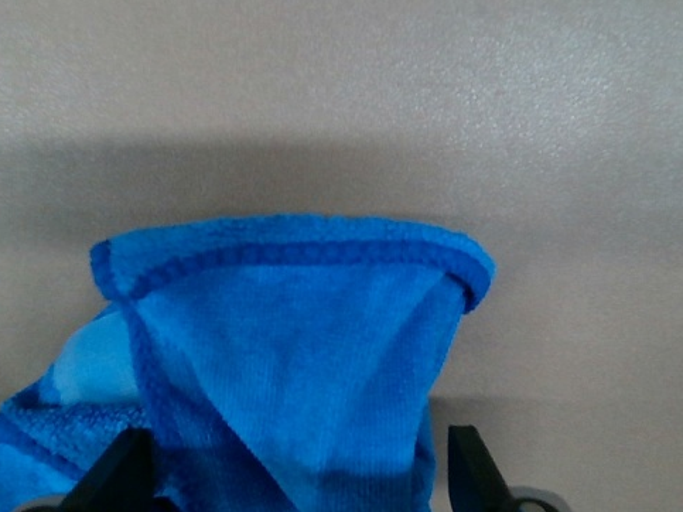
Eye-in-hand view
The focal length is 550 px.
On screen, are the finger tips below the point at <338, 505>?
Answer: no
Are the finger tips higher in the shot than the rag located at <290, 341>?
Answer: no
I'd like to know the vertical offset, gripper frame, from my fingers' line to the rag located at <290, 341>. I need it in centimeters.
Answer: up: 4.1
